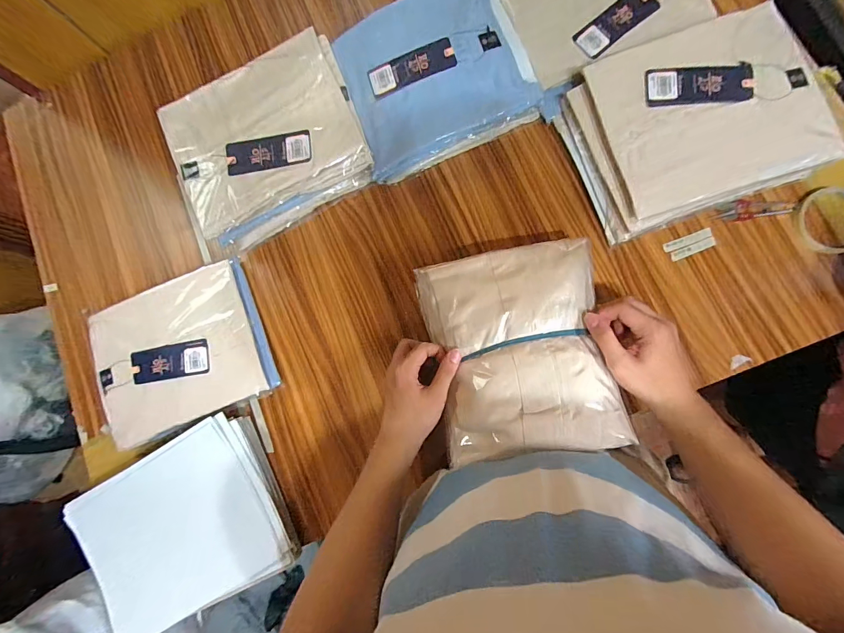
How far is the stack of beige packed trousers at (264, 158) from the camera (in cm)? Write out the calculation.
Opposite edges: (182, 192), (350, 101)
Physical size ≈ 28.5 cm
Size in pixels = √((350 - 182)² + (192 - 101)²) = 191 px
Focal length ≈ 380 px
Depth = focal length × physical size / size in pixels = 380 × 28.5 / 191 = 56.7 cm
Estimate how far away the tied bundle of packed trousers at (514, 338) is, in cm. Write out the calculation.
Opposite edges: (505, 249), (543, 448)
Physical size ≈ 24.2 cm
Size in pixels = √((543 - 505)² + (448 - 249)²) = 203 px
Depth = focal length × physical size / size in pixels = 380 × 24.2 / 203 = 45.3 cm
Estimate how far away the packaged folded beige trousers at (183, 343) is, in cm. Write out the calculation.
Opposite edges: (98, 387), (261, 319)
Physical size ≈ 26.7 cm
Size in pixels = √((261 - 98)² + (387 - 319)²) = 177 px
Depth = focal length × physical size / size in pixels = 380 × 26.7 / 177 = 57.3 cm
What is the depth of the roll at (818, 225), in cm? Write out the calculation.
Opposite edges: (820, 187), (820, 253)
Physical size ≈ 8.5 cm
Size in pixels = 253 - 187 = 66 px
Depth = focal length × physical size / size in pixels = 380 × 8.5 / 66 = 48.9 cm
